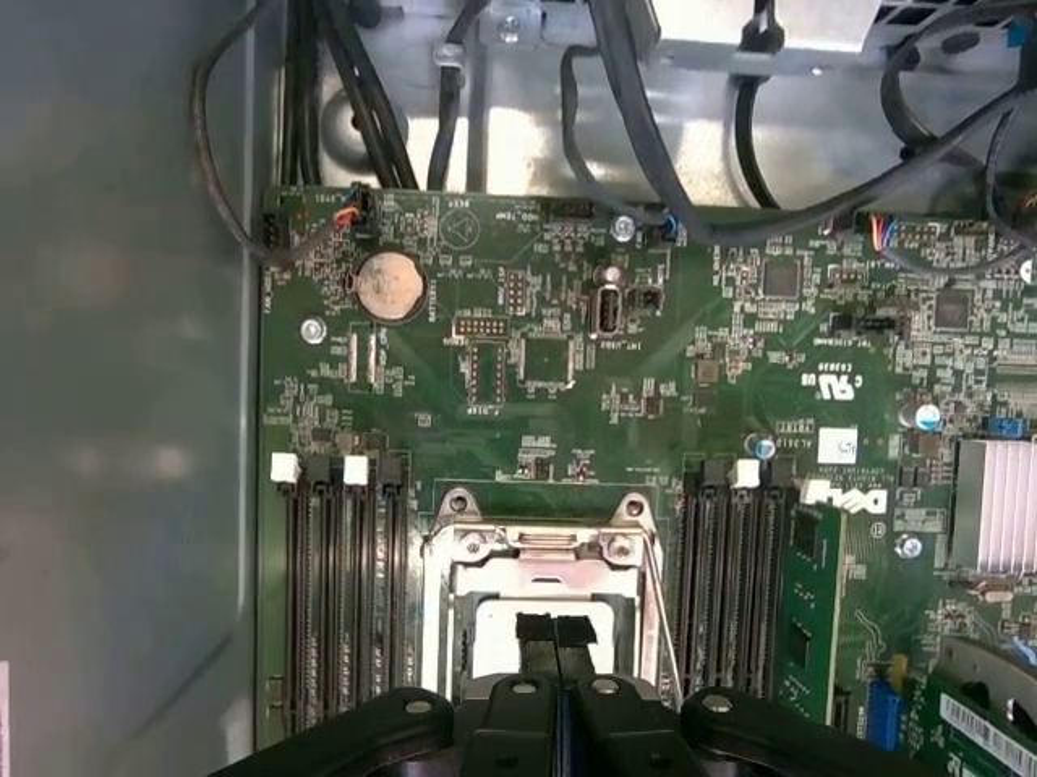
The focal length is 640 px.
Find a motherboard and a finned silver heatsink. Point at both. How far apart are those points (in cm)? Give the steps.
Motherboard: pixel (733, 457), depth ≈ 20.9 cm
Finned silver heatsink: pixel (995, 509), depth ≈ 20.2 cm
Gap across the image ≈ 8.4 cm
Depth gap = 20.9 - 20.2 = 0.7 cm
Distance = √(gap across the image² + depth gap²) = √(8.4² + 0.7²) = 8.4 cm
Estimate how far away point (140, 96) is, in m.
0.132
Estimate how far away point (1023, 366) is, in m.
0.212
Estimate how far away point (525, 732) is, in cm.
9.8
